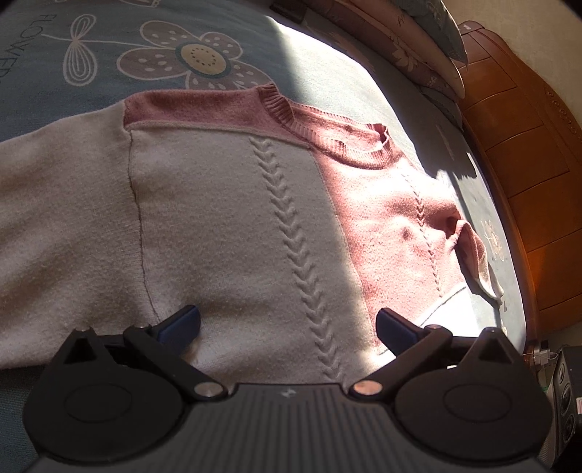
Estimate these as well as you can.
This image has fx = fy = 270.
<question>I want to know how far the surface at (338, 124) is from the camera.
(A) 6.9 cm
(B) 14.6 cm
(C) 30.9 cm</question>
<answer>(C)</answer>
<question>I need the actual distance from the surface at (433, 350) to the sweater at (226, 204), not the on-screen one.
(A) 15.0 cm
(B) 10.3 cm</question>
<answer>(A)</answer>
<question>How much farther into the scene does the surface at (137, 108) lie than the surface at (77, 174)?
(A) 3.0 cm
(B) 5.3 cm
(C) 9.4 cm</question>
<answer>(A)</answer>
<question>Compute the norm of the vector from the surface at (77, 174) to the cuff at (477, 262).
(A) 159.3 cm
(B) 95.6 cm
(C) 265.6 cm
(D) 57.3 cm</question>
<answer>(D)</answer>
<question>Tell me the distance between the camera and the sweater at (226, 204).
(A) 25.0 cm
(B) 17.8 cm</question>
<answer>(B)</answer>
